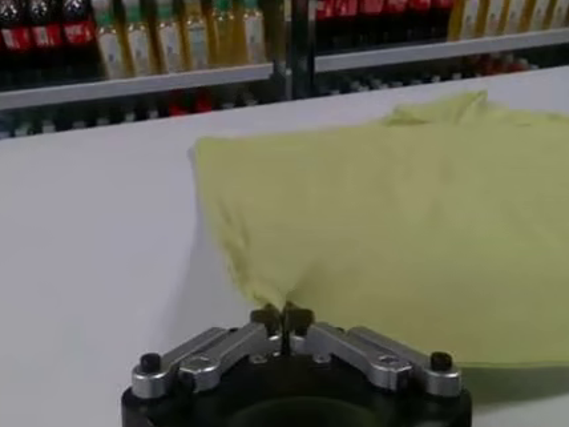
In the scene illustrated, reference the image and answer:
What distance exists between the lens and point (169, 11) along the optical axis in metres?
1.039

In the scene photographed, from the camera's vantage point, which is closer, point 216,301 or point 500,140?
point 216,301

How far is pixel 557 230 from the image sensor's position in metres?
0.400

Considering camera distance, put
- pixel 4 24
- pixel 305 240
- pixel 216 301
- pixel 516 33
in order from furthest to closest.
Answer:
pixel 516 33
pixel 4 24
pixel 305 240
pixel 216 301

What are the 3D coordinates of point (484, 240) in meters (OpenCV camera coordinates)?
(0.170, 0.023, 0.386)

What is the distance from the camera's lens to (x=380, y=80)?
56.29 inches

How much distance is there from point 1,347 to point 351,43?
3.728 ft

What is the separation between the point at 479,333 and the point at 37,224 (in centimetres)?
40.3

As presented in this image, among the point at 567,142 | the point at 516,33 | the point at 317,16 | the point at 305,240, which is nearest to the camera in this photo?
the point at 305,240

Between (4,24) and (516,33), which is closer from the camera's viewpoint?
(4,24)

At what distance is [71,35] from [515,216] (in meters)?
1.010

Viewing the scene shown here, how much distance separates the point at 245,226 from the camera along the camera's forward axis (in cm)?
40.7

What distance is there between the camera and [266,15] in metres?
1.101

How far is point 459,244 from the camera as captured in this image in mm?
383

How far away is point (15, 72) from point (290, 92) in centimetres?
67.2

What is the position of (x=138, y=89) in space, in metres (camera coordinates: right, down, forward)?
(-0.370, -0.313, 1.084)

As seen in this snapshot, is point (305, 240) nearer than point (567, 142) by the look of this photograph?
Yes

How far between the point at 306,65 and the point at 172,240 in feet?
2.642

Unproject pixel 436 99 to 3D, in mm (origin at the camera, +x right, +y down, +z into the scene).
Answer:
(230, -174, 682)

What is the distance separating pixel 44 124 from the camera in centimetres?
119.5

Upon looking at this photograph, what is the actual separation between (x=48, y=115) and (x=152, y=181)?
3.041 ft

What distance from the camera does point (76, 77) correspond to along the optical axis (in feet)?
3.439

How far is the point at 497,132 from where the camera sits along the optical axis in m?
0.583
